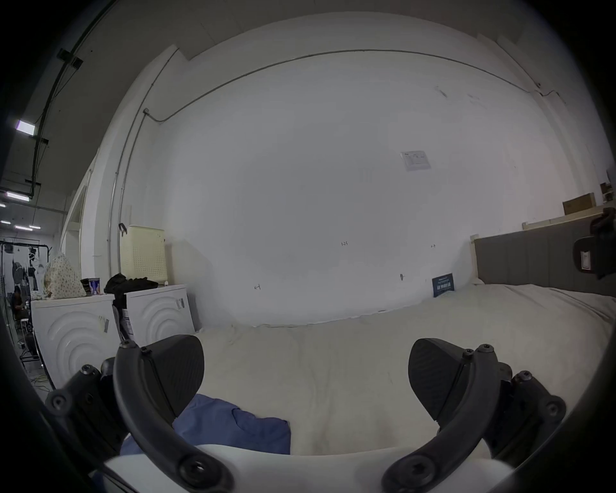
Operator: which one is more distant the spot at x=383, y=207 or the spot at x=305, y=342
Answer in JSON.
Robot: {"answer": "spot at x=383, y=207"}
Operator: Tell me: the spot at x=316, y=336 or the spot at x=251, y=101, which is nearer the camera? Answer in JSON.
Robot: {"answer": "spot at x=316, y=336"}
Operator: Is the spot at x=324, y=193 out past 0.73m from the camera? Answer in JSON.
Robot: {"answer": true}
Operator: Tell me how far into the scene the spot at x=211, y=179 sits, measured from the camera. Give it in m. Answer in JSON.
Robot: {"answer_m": 1.38}
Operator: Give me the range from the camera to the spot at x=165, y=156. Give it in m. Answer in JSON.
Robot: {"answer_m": 1.54}
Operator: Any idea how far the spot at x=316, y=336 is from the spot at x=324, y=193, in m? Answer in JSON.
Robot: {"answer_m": 0.90}
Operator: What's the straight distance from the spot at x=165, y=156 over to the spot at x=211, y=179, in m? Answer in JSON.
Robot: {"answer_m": 0.98}
